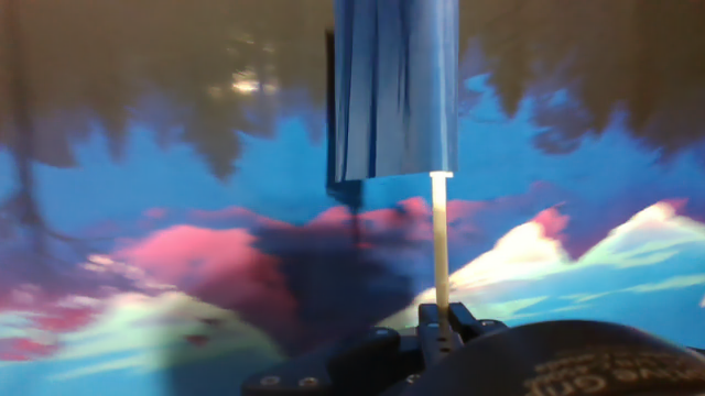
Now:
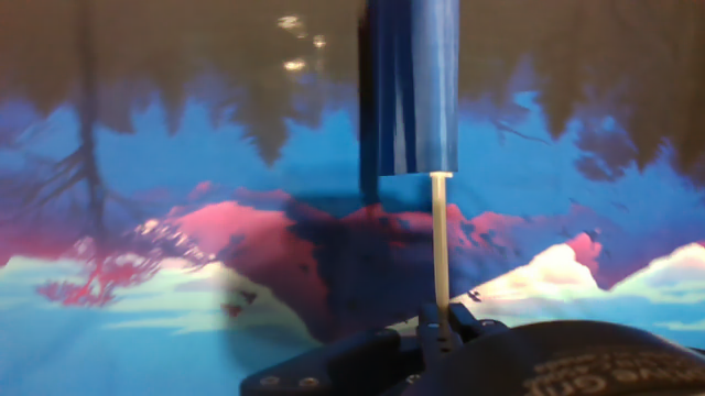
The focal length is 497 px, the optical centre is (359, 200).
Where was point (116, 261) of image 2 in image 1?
[63, 305]
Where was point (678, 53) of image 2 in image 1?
[615, 20]
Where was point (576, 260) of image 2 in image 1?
[541, 237]
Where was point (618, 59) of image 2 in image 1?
[560, 33]
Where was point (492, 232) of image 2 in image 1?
[459, 220]
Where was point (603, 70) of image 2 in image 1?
[546, 46]
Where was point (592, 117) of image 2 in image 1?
[543, 92]
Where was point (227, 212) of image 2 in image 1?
[182, 238]
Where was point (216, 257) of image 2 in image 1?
[173, 287]
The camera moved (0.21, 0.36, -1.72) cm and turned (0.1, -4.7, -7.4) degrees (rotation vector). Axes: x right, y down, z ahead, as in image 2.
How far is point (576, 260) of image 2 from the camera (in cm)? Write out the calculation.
Same point in image 1: (541, 237)
Lens distortion: small
With the camera's turn undone = (541, 237) rotated by (-0.1, 4.7, 7.4) degrees = (582, 266)
Disparity in x = 582 - 576 = 6 px, too small to triangulate
Depth: about 51.7 cm
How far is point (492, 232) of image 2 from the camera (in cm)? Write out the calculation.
Same point in image 1: (459, 220)
Lens distortion: small
With the camera's turn undone = (459, 220) rotated by (-0.1, 4.7, 7.4) degrees = (499, 237)
Disparity in x = 499 - 492 = 7 px, too small to triangulate
Depth: about 50.1 cm
